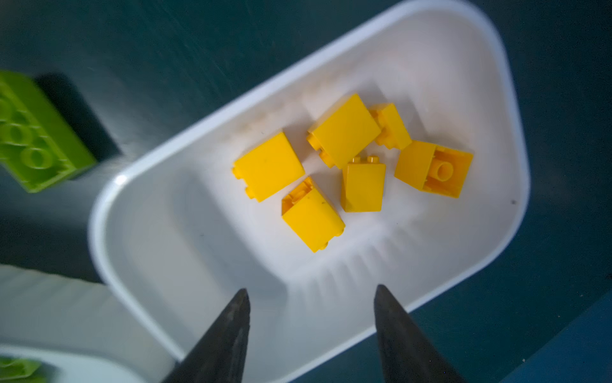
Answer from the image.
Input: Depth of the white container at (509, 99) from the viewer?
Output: 120 millimeters
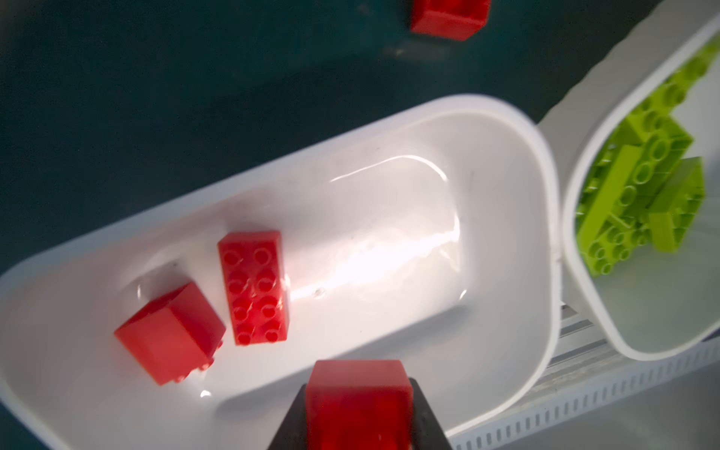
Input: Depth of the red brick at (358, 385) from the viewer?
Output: 73 millimeters
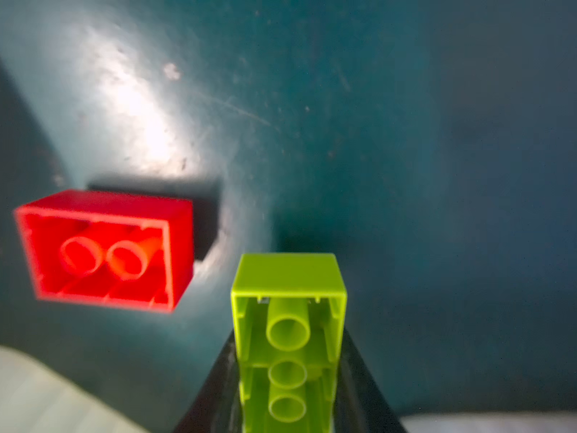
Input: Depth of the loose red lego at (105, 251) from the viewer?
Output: 83 millimeters
